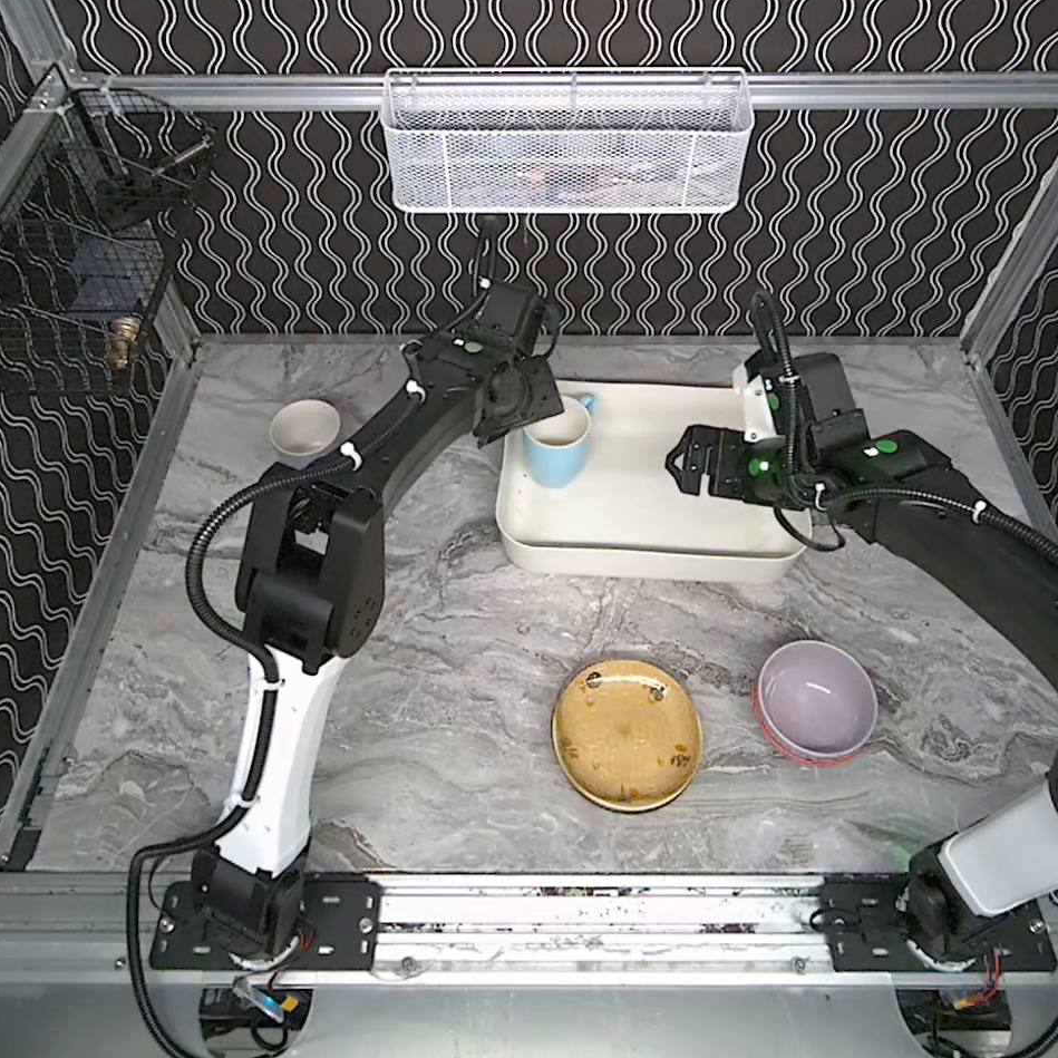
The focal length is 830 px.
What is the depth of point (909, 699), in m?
0.90
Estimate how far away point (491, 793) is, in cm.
83.7
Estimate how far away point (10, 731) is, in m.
0.88
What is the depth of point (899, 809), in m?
0.83
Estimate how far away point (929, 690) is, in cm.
89.8
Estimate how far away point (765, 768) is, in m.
0.85
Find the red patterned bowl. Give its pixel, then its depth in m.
(779, 744), 0.803 m
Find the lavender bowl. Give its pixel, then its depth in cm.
(816, 699), 85.7 cm
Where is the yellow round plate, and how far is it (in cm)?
(628, 735), 84.7 cm
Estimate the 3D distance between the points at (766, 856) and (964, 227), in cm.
82.7
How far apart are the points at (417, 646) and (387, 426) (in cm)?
37.8
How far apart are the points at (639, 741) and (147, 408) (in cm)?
81.8
